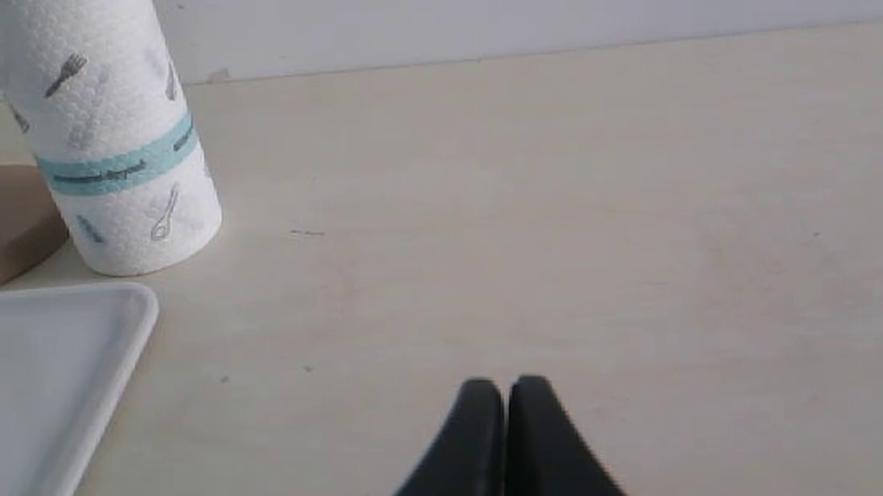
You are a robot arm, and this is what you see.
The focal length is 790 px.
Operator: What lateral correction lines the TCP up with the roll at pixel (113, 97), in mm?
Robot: left 195 mm
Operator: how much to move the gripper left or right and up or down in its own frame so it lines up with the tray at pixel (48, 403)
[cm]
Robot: left 21 cm, down 14 cm
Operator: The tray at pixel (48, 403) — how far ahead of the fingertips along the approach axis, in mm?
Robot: 224 mm
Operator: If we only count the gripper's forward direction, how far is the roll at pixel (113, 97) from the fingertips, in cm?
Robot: 30 cm
